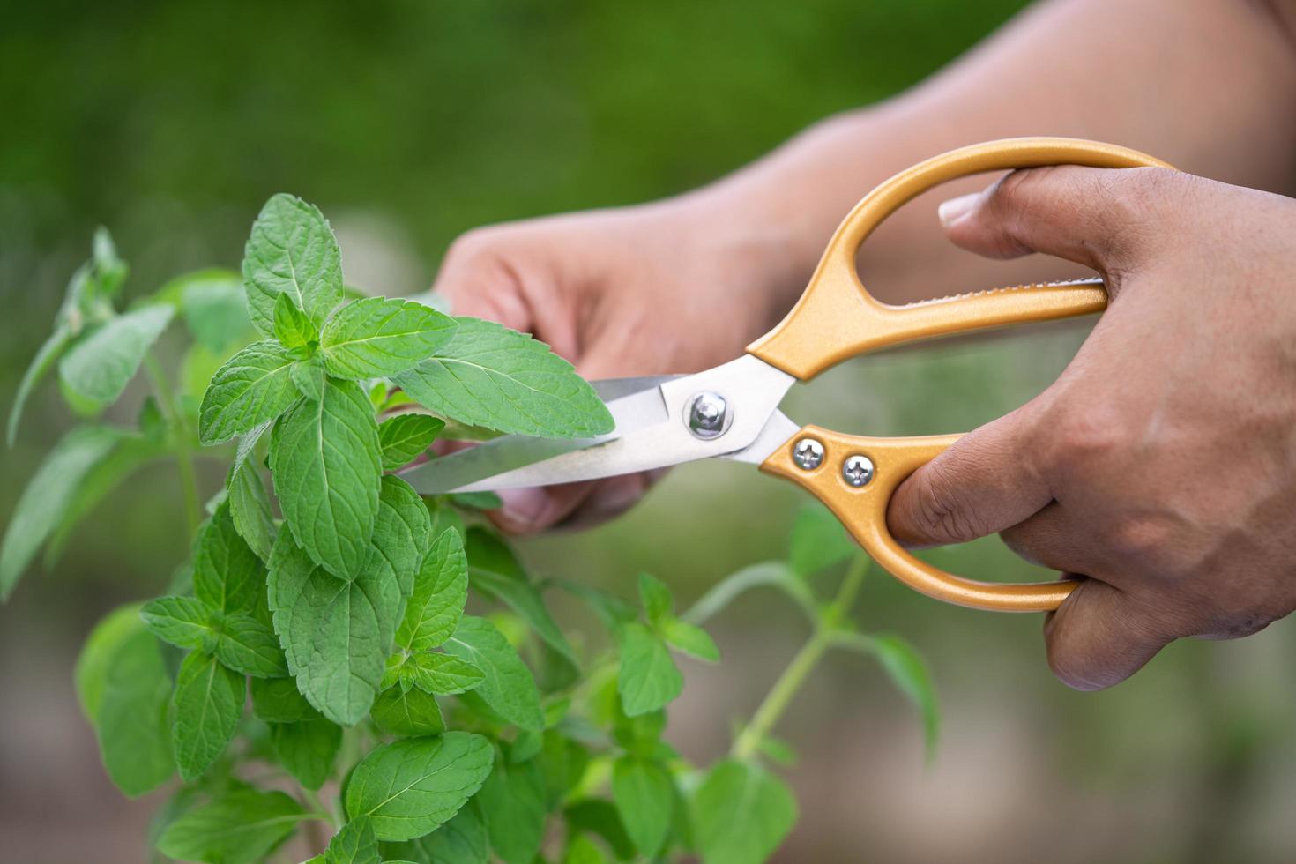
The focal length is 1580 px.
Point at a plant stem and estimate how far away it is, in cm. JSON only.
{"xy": [800, 663], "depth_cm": 41.8}
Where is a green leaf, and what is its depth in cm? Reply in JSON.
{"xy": [506, 385], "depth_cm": 29.5}
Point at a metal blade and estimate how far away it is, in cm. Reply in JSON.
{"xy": [631, 436], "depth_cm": 35.5}
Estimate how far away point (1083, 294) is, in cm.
33.4
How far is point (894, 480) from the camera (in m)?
0.351
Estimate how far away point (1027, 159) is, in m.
0.339
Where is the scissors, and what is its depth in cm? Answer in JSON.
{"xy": [801, 355], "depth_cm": 35.3}
